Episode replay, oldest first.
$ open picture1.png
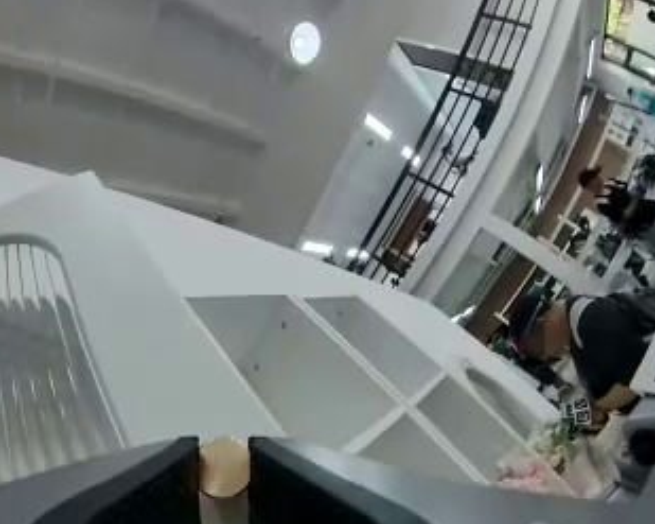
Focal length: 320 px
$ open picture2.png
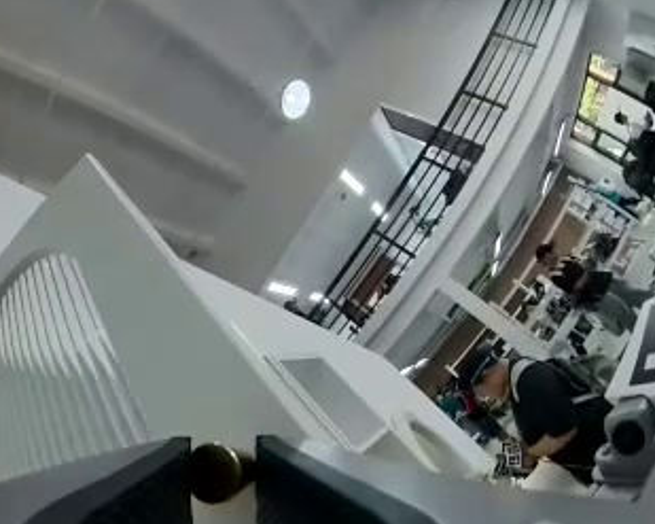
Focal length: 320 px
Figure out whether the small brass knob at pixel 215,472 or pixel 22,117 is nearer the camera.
The nearer one is the small brass knob at pixel 215,472.
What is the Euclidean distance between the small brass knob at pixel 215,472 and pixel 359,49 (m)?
I'd say 6.45 m.
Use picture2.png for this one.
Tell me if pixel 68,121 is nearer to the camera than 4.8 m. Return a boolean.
true
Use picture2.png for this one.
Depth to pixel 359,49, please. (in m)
About 5.29 m.
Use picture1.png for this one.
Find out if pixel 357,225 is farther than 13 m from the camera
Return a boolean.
false
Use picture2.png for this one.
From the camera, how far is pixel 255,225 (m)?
5.69 m.
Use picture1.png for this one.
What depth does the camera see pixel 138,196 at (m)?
Maybe 4.13 m.
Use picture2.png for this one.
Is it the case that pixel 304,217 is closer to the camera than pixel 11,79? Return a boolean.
false
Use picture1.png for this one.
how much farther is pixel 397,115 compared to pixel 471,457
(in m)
Around 5.37 m deeper.
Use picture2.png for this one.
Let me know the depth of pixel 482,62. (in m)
I'd estimate 4.66 m.
